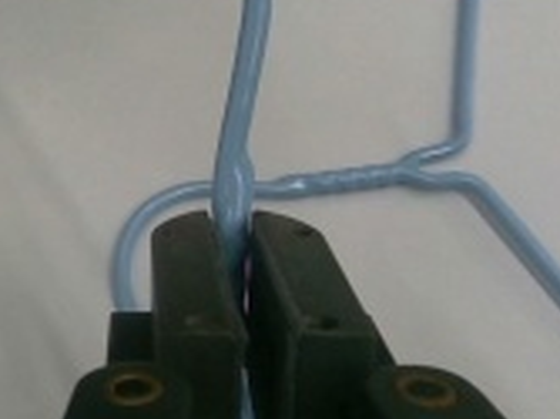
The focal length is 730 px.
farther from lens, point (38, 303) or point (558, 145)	Point (558, 145)
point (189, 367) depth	73 mm
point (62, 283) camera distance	174 mm
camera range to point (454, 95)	220 mm
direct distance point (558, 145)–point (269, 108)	83 mm
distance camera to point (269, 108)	205 mm
